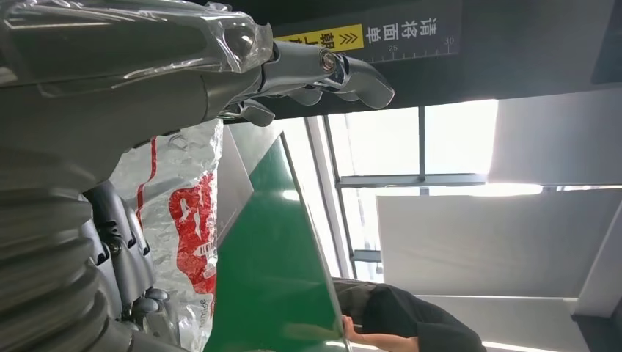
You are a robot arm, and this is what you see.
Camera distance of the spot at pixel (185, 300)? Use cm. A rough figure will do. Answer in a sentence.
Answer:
From the viewpoint of this photo, the spot at pixel (185, 300) is 24 centimeters away.
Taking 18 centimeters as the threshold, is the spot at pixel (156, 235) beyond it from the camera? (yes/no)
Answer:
yes
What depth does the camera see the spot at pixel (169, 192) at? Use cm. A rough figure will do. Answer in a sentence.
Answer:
The range from the camera to the spot at pixel (169, 192) is 23 centimeters.
